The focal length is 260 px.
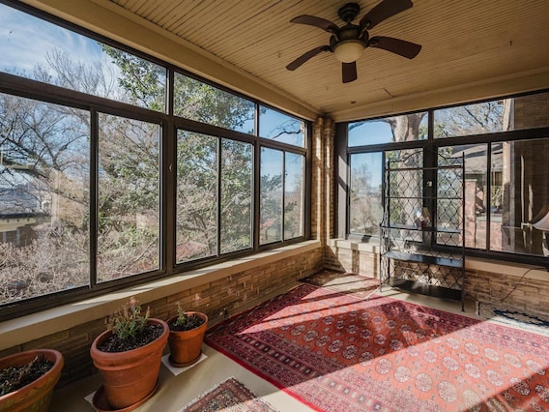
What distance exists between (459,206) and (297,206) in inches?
106

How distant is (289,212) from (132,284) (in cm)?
281

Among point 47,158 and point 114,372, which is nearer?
point 114,372

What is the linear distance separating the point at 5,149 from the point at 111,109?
2.81 feet

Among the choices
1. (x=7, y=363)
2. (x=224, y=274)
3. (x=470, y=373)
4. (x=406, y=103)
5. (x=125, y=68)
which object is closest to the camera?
(x=7, y=363)

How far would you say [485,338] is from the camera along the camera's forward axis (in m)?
2.73

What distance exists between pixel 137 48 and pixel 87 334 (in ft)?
9.05

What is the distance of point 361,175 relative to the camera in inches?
200

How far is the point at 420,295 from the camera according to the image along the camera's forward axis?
3860mm

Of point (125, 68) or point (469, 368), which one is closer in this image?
point (469, 368)

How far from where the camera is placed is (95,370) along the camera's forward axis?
7.78 feet

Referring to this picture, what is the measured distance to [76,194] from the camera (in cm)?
244

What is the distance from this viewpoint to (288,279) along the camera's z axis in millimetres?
4512

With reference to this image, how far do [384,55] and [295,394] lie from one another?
369 centimetres

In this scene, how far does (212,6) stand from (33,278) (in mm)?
2812

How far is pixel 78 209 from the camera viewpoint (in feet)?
8.03

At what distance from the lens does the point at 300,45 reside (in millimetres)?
3023

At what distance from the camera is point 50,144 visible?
2299 mm

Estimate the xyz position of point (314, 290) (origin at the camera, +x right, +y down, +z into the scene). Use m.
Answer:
(0.65, 1.35, 4.16)

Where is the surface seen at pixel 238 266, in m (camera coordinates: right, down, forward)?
(-0.47, 0.81, 3.52)

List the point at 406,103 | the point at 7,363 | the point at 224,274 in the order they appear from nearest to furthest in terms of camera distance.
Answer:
the point at 7,363 < the point at 224,274 < the point at 406,103

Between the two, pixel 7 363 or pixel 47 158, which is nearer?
pixel 7 363

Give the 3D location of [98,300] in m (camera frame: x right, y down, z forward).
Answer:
(-1.57, 0.84, 2.42)
